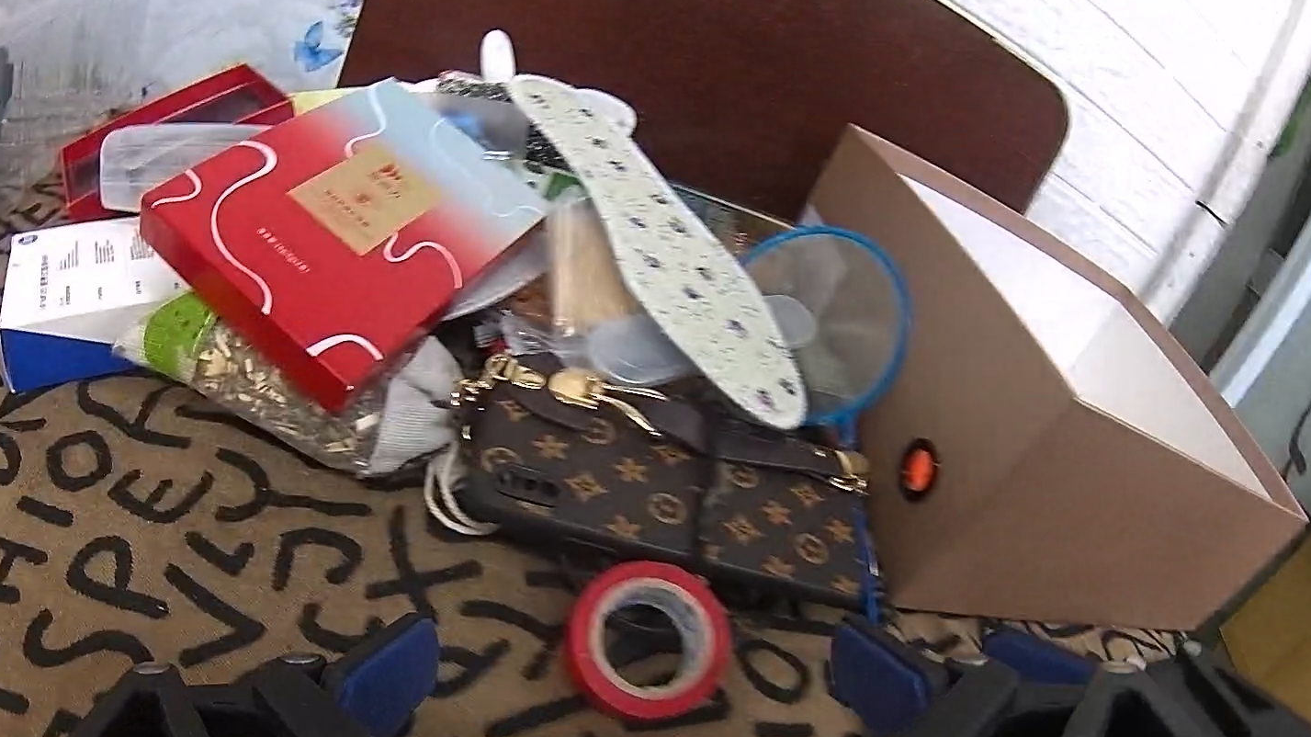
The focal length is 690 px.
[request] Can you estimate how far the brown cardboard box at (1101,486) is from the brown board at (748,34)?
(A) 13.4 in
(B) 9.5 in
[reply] A
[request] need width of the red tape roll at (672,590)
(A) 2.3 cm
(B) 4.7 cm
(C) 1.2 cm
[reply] B
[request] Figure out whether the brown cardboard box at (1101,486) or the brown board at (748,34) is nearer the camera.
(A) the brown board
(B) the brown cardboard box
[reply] B
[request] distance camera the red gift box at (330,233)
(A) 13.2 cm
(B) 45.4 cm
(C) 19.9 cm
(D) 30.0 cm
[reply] C
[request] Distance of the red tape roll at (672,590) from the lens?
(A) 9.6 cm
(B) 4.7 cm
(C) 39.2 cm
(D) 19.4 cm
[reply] D
